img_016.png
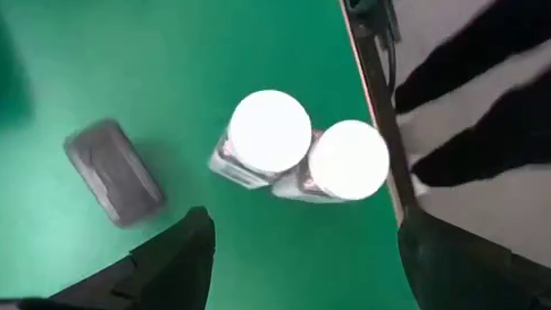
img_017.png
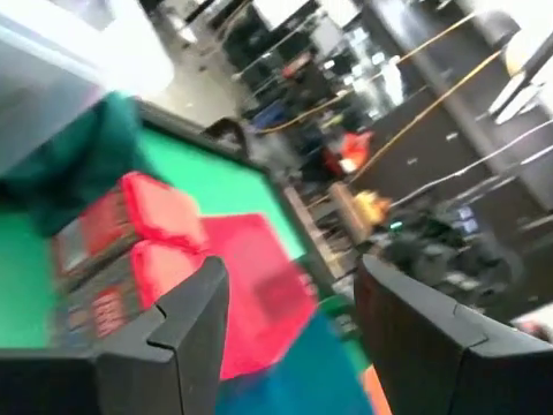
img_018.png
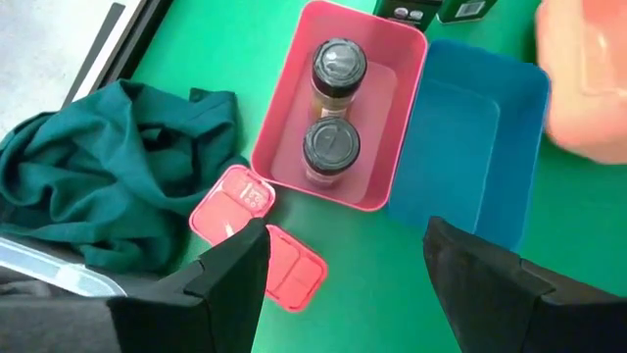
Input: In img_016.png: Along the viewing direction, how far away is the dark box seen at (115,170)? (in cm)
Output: 19.7cm
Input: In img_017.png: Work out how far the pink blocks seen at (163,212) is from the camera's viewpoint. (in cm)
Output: 25.6cm
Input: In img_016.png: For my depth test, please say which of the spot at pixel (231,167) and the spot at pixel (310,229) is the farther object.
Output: The spot at pixel (310,229)
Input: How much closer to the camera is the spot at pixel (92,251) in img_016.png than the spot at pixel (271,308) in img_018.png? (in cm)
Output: 6.1cm
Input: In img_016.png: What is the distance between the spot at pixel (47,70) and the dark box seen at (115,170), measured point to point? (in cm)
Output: 13.5cm
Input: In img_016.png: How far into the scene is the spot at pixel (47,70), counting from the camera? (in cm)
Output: 27.4cm
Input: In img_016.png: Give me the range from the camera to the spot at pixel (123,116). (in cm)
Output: 28.4cm
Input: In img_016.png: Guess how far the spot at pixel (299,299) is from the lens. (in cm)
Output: 29.9cm
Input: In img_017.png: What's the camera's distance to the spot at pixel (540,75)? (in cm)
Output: 328.4cm
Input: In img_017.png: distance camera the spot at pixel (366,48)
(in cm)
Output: 366.0cm
